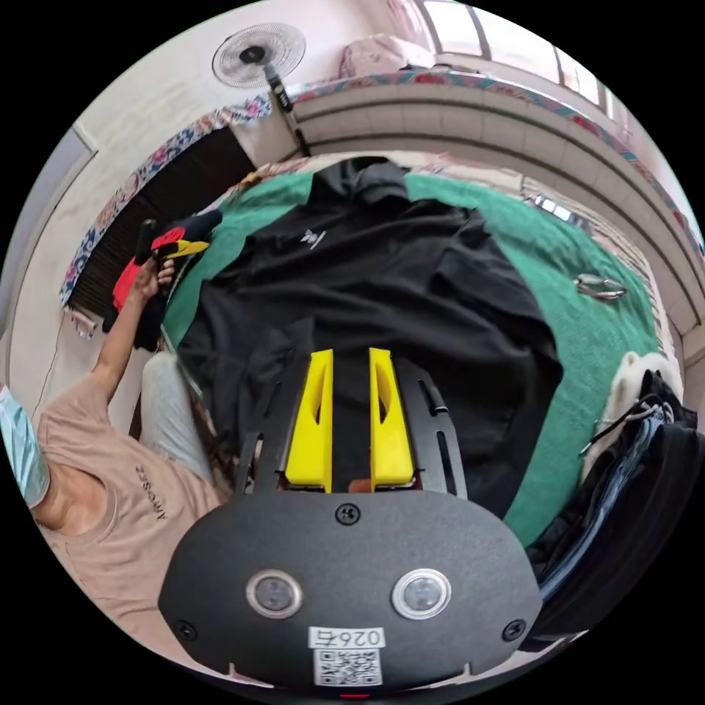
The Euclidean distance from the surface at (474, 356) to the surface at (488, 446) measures 4.7 inches.
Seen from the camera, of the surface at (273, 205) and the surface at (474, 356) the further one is the surface at (273, 205).
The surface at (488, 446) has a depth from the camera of 8.6 inches.
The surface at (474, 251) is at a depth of 12.2 inches.
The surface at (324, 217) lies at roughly 17.2 inches from the camera.
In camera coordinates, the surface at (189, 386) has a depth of 16.0 inches.
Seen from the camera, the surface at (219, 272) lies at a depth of 18.2 inches.
